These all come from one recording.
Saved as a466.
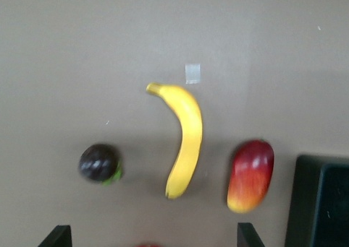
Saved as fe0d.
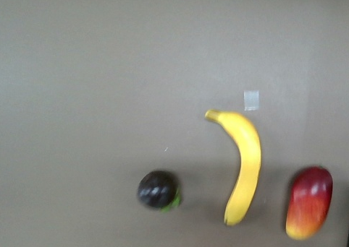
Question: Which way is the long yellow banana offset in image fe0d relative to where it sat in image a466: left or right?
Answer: Right.

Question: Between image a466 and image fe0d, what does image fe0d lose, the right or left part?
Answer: Right.

